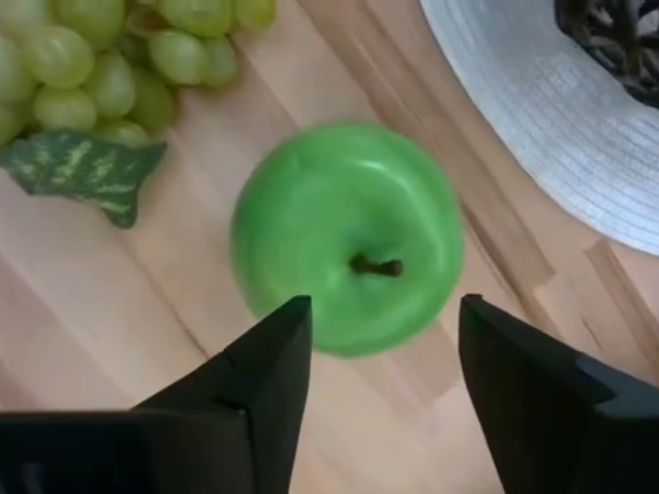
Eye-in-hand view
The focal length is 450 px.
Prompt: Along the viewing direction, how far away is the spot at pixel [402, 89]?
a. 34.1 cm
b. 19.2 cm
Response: b

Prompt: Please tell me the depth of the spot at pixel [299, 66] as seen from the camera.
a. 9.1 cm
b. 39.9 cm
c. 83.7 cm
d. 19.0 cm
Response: d

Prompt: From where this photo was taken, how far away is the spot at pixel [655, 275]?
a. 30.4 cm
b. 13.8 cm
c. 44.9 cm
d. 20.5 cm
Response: d

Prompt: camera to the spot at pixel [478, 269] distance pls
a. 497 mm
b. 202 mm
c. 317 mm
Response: b

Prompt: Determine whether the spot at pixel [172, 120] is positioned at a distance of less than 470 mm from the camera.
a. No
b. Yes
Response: b

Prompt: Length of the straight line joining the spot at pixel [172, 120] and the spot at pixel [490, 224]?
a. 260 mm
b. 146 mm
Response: b

